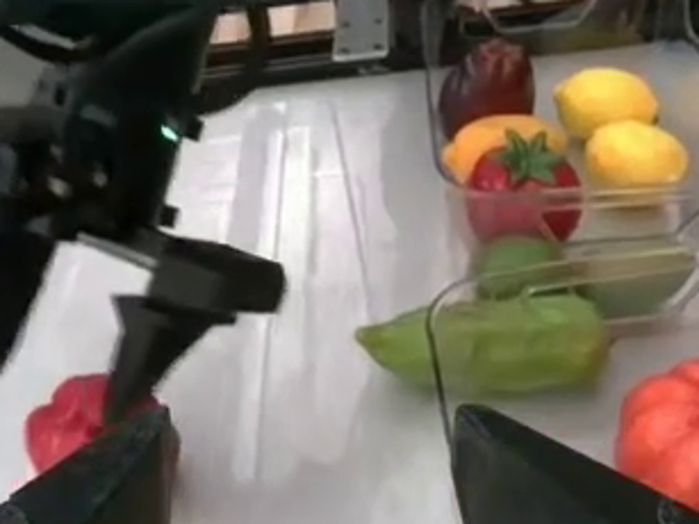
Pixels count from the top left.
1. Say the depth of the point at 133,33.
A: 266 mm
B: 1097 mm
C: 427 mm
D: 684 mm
A
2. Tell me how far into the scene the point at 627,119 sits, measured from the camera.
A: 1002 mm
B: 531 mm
B
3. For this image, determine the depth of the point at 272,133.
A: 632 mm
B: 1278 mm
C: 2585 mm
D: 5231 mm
A
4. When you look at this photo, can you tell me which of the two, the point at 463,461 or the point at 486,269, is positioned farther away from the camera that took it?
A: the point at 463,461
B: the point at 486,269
B
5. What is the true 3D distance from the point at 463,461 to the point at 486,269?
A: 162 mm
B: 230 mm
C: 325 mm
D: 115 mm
C
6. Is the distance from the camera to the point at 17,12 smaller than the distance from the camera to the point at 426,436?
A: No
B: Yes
B
